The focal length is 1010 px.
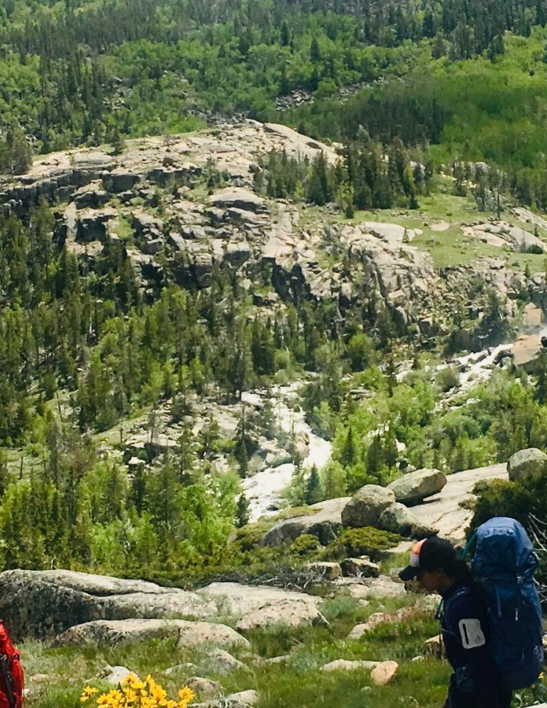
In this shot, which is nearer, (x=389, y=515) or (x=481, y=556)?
(x=481, y=556)

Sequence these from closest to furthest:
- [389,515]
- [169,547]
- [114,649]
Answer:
1. [114,649]
2. [389,515]
3. [169,547]

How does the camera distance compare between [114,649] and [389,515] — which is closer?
[114,649]

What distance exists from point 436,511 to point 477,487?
299 inches

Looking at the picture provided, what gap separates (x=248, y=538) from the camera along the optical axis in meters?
55.8

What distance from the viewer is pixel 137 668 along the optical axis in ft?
56.6

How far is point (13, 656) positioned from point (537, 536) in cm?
1664

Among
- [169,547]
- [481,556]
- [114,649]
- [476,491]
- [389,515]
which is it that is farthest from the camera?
[169,547]

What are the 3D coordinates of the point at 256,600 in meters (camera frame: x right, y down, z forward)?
(-0.33, 6.32, 26.23)

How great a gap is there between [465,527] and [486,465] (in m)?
36.1

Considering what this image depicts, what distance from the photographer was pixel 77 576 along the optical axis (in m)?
26.6

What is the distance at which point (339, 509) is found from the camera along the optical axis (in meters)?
47.8

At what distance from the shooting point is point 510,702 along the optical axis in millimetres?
7020

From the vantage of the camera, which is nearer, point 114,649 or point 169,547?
point 114,649

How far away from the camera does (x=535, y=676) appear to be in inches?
278

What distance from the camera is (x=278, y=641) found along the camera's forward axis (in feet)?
64.5

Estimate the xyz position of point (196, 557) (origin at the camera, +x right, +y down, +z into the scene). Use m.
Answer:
(-3.36, 9.38, 47.53)

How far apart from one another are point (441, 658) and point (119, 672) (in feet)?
15.6

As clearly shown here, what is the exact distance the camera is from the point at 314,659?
652 inches

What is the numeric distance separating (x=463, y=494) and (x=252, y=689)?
99.1 feet

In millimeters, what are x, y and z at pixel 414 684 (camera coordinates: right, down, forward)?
(1986, 4585, 13974)

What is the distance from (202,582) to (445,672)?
22.3 meters

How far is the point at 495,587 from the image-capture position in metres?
7.03
